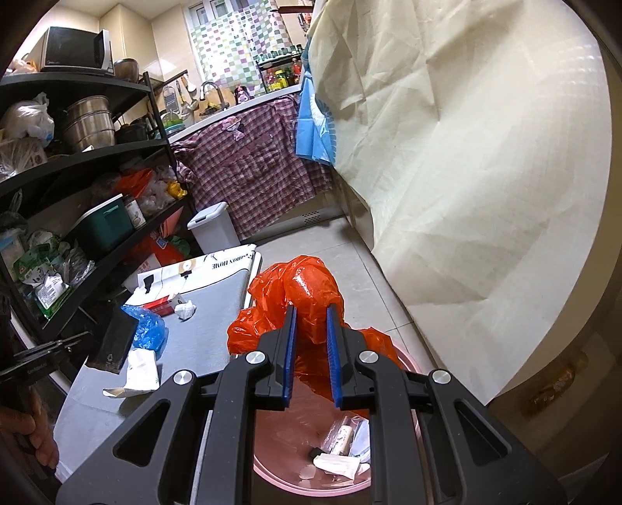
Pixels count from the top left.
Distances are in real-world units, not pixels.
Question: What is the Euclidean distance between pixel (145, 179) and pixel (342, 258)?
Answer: Approximately 1004 millimetres.

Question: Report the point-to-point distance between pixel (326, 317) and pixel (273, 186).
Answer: Approximately 1257 millimetres.

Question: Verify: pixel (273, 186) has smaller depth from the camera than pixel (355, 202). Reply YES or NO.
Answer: NO.

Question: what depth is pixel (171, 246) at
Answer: Approximately 1054 millimetres.

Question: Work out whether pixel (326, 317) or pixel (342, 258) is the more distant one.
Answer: Pixel (342, 258).

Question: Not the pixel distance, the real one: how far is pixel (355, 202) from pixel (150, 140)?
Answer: Approximately 1037 millimetres.

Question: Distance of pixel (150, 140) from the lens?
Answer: Approximately 888 millimetres.

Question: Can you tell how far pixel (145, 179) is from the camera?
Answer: Approximately 884 millimetres.

